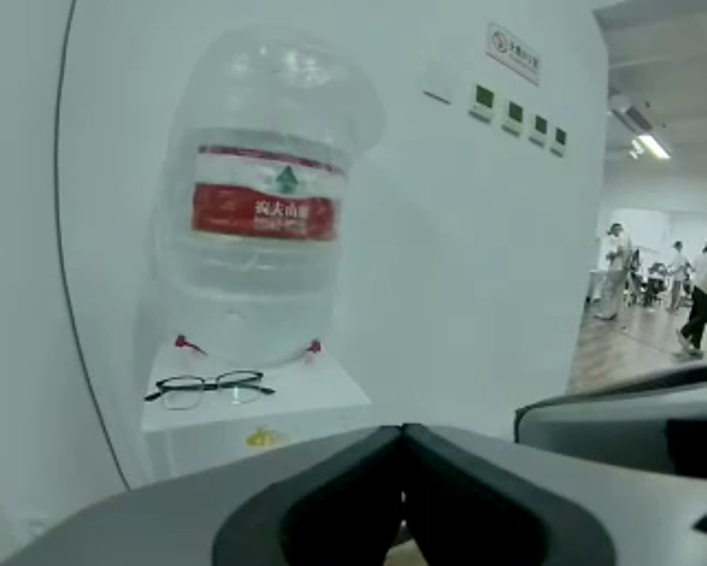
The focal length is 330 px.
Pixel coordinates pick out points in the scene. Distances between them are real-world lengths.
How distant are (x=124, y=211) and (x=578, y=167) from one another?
1338 mm

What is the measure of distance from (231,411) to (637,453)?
15.27 inches

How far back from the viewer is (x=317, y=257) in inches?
16.33

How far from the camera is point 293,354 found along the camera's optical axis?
1.538 ft

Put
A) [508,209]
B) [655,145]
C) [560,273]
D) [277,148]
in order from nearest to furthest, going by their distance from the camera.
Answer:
[277,148], [508,209], [560,273], [655,145]

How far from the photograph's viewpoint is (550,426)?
0.305 feet

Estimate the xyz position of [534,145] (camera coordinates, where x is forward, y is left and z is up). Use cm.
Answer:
(88.0, -55.2, 43.1)

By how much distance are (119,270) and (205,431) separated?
29.6 cm

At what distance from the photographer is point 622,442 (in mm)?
72

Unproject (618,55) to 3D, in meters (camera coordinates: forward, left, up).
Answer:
(2.620, -2.981, 2.688)

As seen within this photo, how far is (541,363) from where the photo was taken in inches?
42.94

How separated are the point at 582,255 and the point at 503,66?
0.790 meters

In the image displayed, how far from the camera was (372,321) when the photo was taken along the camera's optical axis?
2.397 feet

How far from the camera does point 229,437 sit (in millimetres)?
357

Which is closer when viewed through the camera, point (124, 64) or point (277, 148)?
point (277, 148)

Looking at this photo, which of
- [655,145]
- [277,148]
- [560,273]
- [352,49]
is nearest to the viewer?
[277,148]

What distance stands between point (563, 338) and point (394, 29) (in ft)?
3.983

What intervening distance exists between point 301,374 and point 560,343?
1121mm

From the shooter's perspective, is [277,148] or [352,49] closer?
[277,148]

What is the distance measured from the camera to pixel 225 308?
377 mm

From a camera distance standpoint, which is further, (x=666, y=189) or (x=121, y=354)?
(x=666, y=189)

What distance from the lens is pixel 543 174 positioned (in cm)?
92.0

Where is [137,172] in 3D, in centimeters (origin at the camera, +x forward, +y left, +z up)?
(45.8, 33.4, 16.5)
